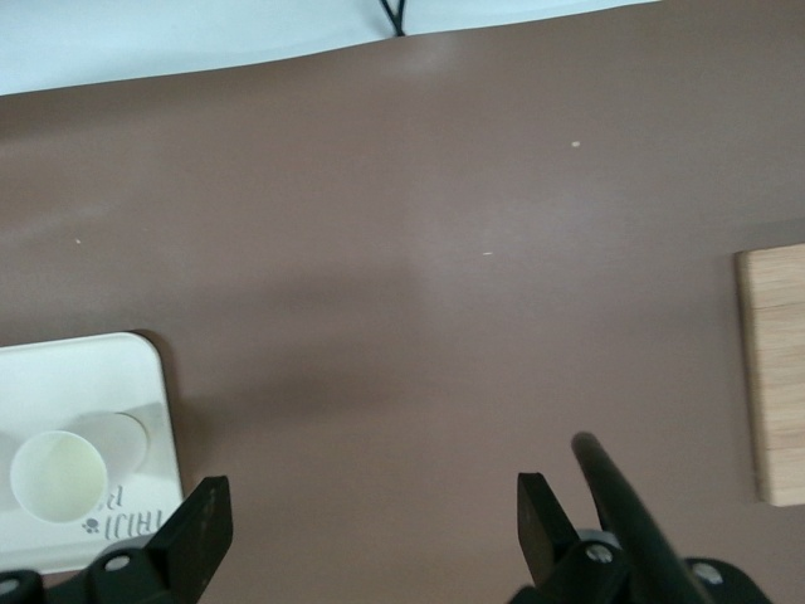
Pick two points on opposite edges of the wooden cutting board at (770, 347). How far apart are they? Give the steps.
Physical size ≈ 23.7 cm
Opposite edges: (770, 248), (770, 503)
Apparent size = 503 - 248 = 255 px
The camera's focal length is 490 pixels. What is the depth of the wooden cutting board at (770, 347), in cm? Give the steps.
Distance = focal length * physical size / apparent size = 490 * 23.7 / 255 = 45.5 cm
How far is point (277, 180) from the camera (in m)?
0.444
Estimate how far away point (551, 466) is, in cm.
45.9
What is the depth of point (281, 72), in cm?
43.7
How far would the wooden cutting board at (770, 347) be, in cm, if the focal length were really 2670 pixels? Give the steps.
Distance = focal length * physical size / apparent size = 2670 * 23.7 / 255 = 248.2 cm
